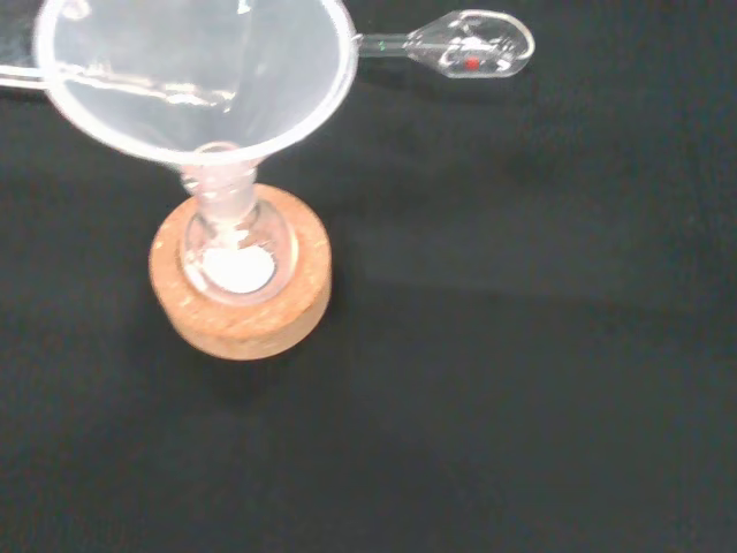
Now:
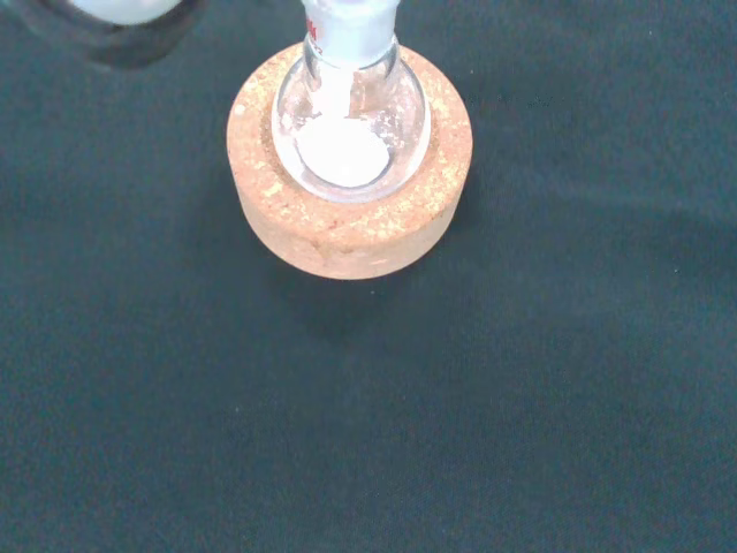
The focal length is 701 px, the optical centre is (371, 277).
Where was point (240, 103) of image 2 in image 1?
[158, 240]
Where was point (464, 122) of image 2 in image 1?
[322, 242]
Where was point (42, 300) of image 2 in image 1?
[16, 397]
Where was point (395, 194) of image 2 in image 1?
[275, 297]
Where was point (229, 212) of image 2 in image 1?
[157, 318]
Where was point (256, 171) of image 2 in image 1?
[172, 289]
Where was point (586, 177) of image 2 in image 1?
[422, 270]
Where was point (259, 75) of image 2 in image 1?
[172, 218]
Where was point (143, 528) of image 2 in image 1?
out of view
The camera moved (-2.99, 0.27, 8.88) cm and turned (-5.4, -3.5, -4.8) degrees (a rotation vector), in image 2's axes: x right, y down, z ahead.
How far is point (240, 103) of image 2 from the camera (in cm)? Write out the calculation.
Match in image 1: (158, 240)
Lens distortion: small
Without the rotation = (158, 240) rotated by (5.4, 3.5, 4.8) degrees = (209, 159)
Disparity in y = 159 − 103 = 56 px
Pixels from centre = 159 − 277 = -118 px
Depth = (focal length × move down − pixels from centre × move ahead) / disparity = (701 × 0.27 − (-118) × 8.88) / 56 = (189.27 − (-1047.84)) / 56 = 1237.11 / 56 = 22.1 cm
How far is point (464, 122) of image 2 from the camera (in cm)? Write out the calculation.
Match in image 1: (322, 242)
Lens distortion: small
Without the rotation = (322, 242) rotated by (5.4, 3.5, 4.8) degrees = (371, 173)
Disparity in x = 371 − 464 = -93 px
Pixels from centre = 371 − 371 = 0 px
Depth = (focal length × move right − pixels from centre × move ahead) / disparity = (701 × (-2.99) − 0 × 8.88) / (-93) = (-2095.99 − 0) / (-93) = -2095.99 / (-93) = 22.5 cm
